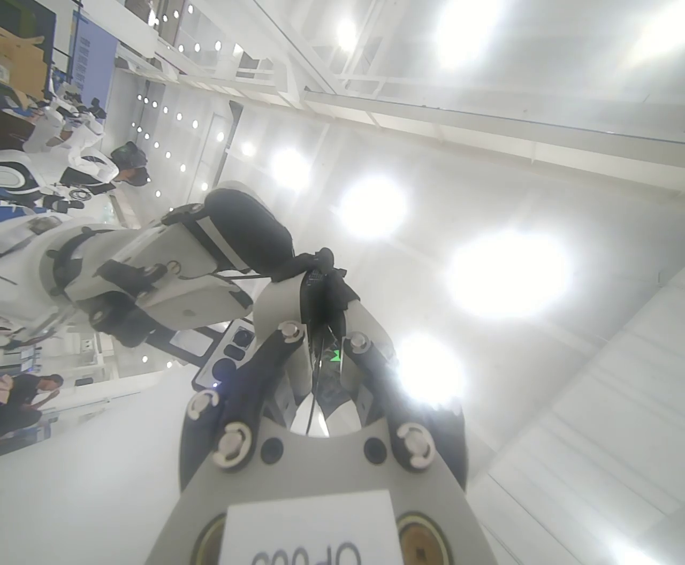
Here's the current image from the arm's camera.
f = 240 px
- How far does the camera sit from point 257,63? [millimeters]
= 5128
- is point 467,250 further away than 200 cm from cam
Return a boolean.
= True
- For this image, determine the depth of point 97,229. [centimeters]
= 17.0
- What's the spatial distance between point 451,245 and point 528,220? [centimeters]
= 105.8
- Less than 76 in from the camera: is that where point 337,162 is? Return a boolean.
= False
